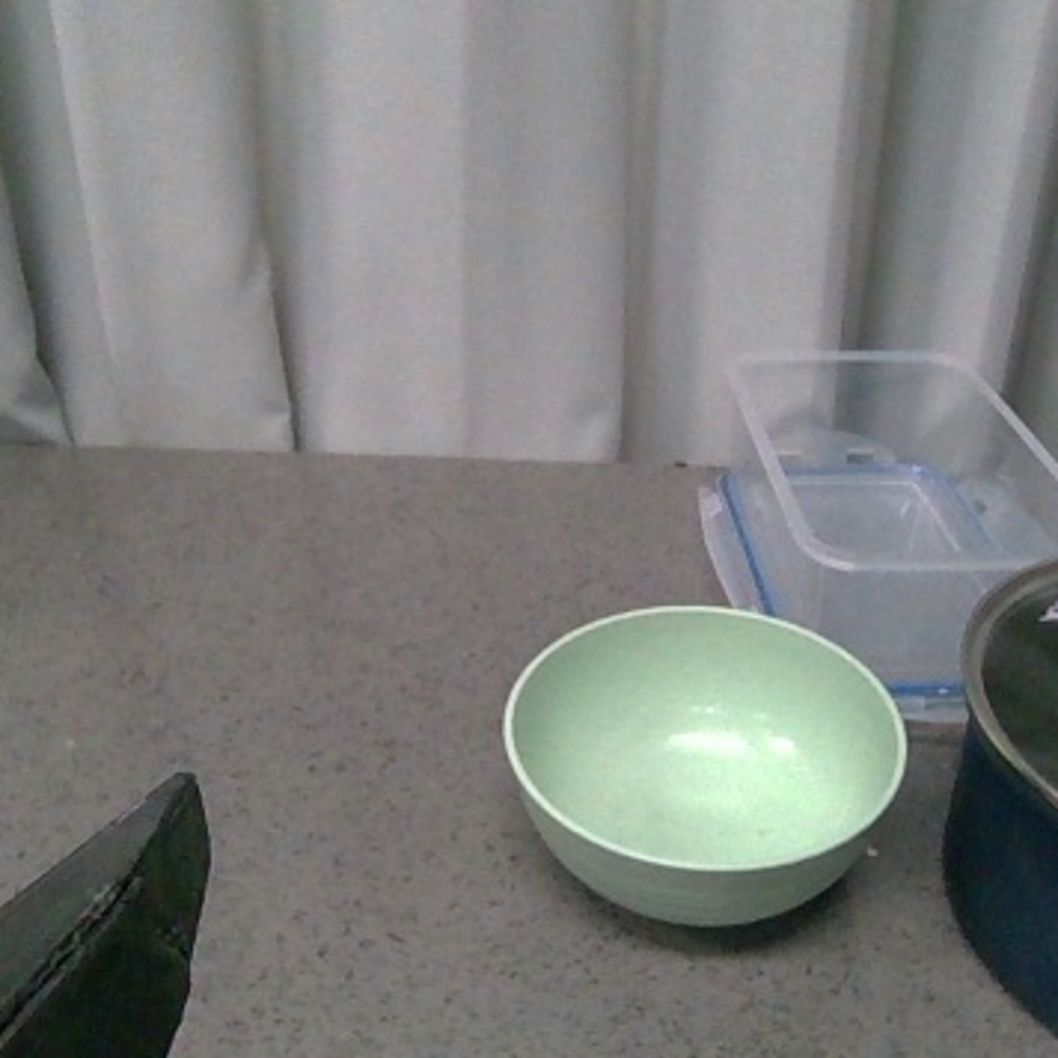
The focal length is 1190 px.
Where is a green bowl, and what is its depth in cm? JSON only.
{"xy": [708, 753], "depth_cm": 45.4}
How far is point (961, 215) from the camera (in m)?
0.635
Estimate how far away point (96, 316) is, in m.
0.665
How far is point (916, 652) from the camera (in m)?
0.486
